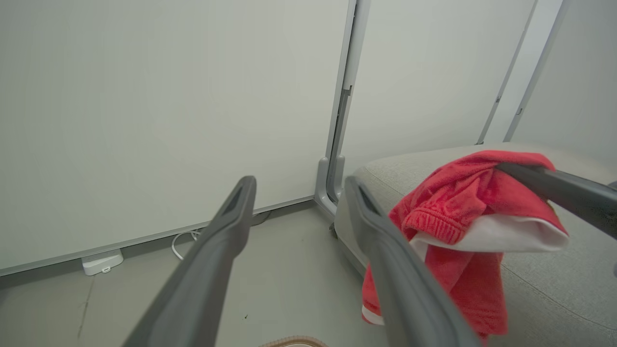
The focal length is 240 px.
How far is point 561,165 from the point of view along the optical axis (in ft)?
2.155

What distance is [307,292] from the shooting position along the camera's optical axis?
63.6 cm

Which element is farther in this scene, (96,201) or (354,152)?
(354,152)

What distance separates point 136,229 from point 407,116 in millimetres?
1042

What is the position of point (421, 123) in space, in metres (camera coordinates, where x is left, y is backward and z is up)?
(-0.508, -1.062, 0.199)

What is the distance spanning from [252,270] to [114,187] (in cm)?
42.0

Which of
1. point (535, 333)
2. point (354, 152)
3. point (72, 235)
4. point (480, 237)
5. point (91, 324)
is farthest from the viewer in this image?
point (354, 152)

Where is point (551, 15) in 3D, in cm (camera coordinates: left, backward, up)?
(-114.0, -102.8, 71.9)

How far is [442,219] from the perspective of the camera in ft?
0.499

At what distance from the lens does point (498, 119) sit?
52.59 inches

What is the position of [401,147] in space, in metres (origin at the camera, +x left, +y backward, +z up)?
(-0.422, -1.074, 0.090)

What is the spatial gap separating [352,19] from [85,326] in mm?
1042

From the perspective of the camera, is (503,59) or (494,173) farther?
(503,59)

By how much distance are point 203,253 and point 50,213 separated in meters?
0.728

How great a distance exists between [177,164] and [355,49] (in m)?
0.624

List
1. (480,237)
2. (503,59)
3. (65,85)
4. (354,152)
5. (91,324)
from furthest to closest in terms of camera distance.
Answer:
(503,59)
(354,152)
(91,324)
(65,85)
(480,237)

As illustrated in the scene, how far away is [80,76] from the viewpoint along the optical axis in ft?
1.448

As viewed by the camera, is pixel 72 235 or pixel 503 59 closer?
pixel 72 235

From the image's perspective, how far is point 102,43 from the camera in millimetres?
437

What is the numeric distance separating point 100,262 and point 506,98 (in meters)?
1.909

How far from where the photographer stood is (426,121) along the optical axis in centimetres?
107.3

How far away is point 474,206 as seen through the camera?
0.147 meters

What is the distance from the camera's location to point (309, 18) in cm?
62.2
